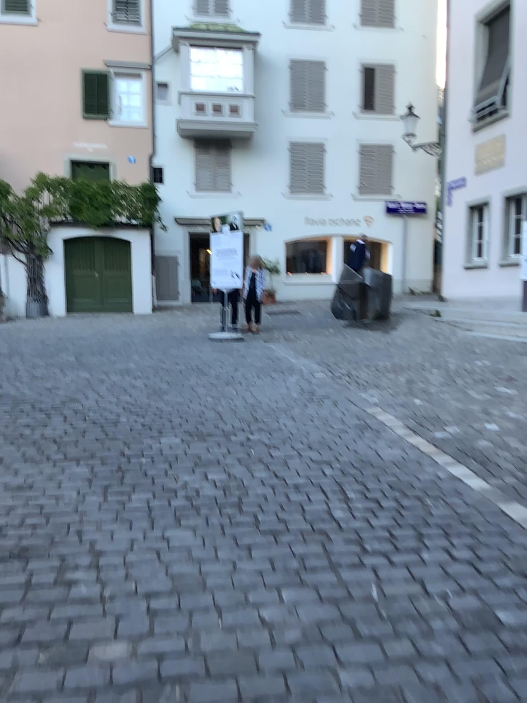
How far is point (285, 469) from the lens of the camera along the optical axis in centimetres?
379

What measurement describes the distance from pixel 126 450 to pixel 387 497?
185cm

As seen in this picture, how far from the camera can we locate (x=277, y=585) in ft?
7.97

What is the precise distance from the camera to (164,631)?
82.8 inches

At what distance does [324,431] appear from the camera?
15.3 ft

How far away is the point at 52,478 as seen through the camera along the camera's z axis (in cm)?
359

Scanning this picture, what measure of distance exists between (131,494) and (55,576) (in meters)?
0.90

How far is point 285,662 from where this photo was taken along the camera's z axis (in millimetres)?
1958

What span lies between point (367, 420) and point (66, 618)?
3.27m

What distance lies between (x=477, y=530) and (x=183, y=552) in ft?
4.91

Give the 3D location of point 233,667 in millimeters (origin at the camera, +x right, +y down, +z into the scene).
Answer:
(-96, 1069, 1923)

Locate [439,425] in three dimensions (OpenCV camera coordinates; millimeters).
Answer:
(1462, 677, 4812)

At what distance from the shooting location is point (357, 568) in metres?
2.58

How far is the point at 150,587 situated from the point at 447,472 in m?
2.18

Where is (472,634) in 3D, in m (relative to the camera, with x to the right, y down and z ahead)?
(0.77, 1.07, 2.14)

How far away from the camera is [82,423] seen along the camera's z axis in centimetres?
480

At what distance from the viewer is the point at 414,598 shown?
236 cm
